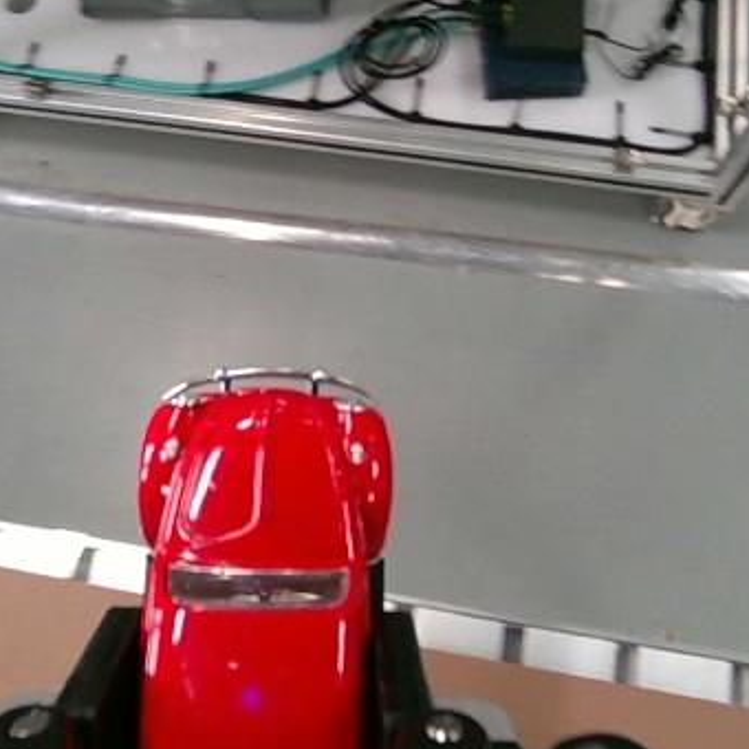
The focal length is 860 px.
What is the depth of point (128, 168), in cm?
123.2
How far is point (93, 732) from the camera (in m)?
0.123
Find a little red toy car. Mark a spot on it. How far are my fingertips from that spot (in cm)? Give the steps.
Where the fingertips would meet: pixel (262, 661), depth: about 16.4 cm
Little red toy car: pixel (265, 465), depth: about 14.3 cm
Ahead = object depth - fingertip depth = 14.3 - 16.4 = -2.1 cm
Right of the fingertips: about 0.2 cm
Down from the fingertips: about -4.0 cm
Distance = sqrt(ahead^2 + right^2 + down^2) = sqrt((-2.1)^2 + 0.2^2 + (-4.0)^2) = 4.5 cm
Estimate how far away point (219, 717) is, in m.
0.128
